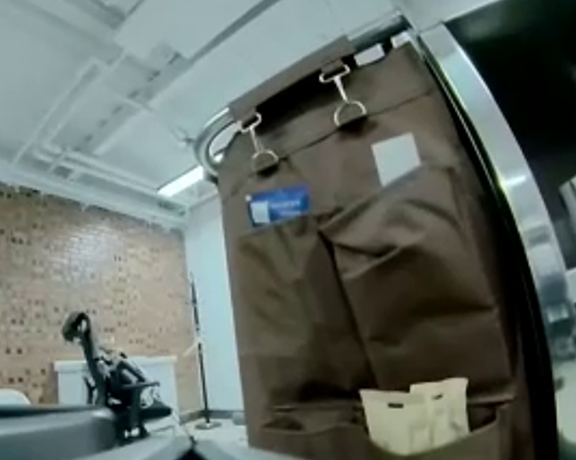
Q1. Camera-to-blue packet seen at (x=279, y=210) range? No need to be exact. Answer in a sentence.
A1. Its depth is about 0.3 m.

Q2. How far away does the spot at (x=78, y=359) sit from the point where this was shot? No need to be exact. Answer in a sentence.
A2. The spot at (x=78, y=359) sits about 2.5 m away.

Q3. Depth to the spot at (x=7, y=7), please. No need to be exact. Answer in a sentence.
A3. That's 1.4 m.

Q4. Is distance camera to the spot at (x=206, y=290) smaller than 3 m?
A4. No.

